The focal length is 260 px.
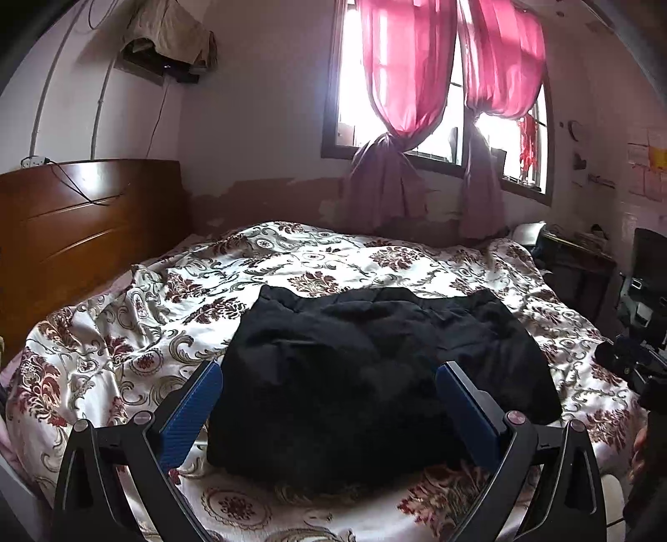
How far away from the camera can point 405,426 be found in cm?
26.3

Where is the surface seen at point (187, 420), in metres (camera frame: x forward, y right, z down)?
(0.082, -0.056, 0.051)

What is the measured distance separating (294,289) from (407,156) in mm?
1252

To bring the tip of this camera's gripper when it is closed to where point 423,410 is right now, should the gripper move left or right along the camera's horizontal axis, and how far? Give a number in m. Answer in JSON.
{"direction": "right", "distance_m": 0.114}

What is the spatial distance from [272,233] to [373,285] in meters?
0.604

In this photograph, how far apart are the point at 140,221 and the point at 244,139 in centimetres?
86.1

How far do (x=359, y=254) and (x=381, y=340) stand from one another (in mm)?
634

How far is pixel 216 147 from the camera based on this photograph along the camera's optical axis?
4.788ft

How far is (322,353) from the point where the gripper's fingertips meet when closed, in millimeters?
206

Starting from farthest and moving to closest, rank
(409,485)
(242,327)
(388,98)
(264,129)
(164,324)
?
(264,129), (388,98), (164,324), (242,327), (409,485)

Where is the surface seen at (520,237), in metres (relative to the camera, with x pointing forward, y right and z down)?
(1.473, 1.396, -0.381)

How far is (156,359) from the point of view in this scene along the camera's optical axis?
1.289 ft

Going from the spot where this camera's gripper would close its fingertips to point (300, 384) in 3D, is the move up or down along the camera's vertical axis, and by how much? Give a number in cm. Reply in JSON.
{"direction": "down", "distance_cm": 8.0}

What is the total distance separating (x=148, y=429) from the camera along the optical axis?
0.208 ft

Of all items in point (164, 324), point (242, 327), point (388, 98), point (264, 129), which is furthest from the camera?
point (264, 129)

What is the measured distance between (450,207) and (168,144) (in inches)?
77.12

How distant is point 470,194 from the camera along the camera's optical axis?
57.09 inches

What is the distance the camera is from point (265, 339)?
0.359 meters

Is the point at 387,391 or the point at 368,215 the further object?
the point at 368,215

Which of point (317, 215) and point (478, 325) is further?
point (317, 215)

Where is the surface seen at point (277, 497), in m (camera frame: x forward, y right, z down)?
(0.245, -0.066, 0.263)

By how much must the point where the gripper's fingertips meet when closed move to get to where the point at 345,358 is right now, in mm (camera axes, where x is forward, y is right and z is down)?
(194, 21, 54)

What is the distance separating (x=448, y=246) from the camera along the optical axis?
159.7 centimetres

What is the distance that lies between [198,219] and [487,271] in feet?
6.211

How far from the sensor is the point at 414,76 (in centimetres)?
110.1

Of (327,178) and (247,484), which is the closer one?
(247,484)

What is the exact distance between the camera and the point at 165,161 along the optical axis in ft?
4.004
